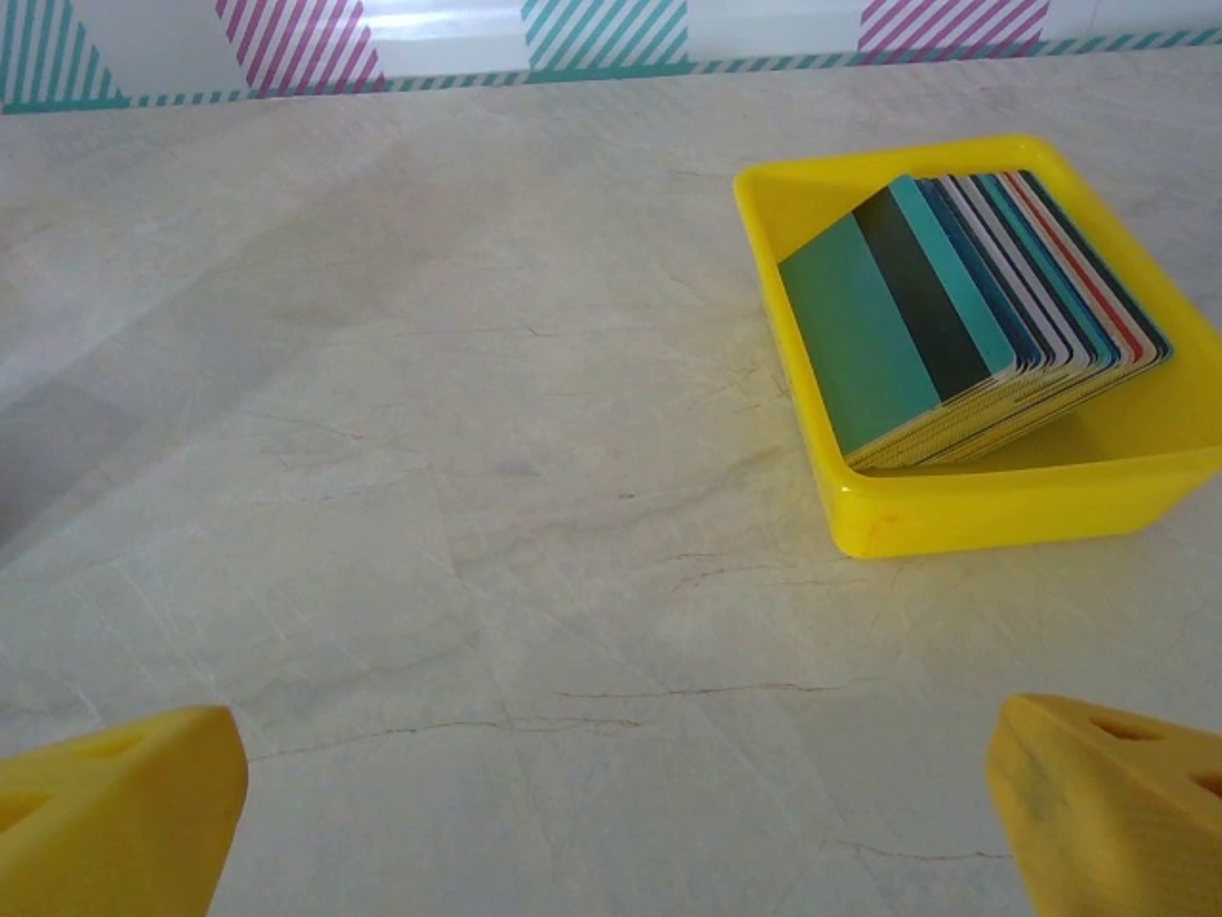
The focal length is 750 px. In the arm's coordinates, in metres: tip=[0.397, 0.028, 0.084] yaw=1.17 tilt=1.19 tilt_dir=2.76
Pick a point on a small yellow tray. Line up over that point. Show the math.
Small yellow tray: at (993, 507)
Spot straight below the gripper: (636, 888)
Error right in the image ≈ 0.084 m
Error up in the image ≈ 0.068 m
Image right, in the arm's axes = (cos(yaw), sin(yaw)) = (cos(1.17), sin(1.17)) = (0.390, 0.921)
Image up, in the arm's axes = (-sin(yaw), cos(yaw)) = (-0.921, 0.390)
Move = error right × image right + error up × image up = 0.084 × (0.390, 0.921) + 0.068 × (-0.921, 0.390) = (-0.030, 0.104) m
New position = tip + move = (0.397, 0.028) + (-0.030, 0.104) = (0.367, 0.132) m
Distance to move = √((-0.030)² + 0.104²) = 0.108 m
Lined up to begin with (within 0.02 m)? 0.108 ≥ 0.02, so no
